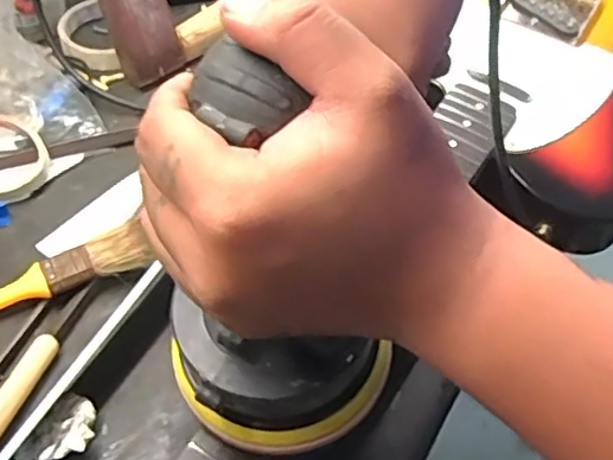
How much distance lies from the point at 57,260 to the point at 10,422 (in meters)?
0.112

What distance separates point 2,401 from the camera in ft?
1.409

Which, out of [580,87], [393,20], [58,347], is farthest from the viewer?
[580,87]

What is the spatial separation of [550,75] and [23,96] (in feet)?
1.462

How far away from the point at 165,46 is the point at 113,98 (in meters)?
0.066

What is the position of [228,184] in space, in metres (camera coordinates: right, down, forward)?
(-0.024, -0.014, 0.214)

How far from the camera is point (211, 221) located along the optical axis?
214mm

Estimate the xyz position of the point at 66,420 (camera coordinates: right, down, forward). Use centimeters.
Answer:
(-14.6, 11.6, 42.1)

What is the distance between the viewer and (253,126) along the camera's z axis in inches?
9.23

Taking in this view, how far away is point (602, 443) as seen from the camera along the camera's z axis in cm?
24.1

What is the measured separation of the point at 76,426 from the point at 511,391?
0.910 feet

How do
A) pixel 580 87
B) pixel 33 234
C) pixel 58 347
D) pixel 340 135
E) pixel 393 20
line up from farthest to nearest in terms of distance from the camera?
pixel 580 87, pixel 33 234, pixel 58 347, pixel 393 20, pixel 340 135

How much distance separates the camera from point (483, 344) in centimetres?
24.4

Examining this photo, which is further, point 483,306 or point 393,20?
point 393,20

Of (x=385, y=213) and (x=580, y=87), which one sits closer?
(x=385, y=213)

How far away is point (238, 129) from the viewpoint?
0.235m

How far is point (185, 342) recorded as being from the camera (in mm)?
352

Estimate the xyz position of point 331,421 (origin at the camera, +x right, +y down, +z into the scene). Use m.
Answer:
(0.013, 0.100, 0.368)

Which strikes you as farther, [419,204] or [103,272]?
[103,272]

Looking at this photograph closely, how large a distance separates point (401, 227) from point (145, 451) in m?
0.283

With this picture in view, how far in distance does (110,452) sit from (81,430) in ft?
0.089

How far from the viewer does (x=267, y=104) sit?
234 millimetres

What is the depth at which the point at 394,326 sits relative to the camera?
0.829 ft
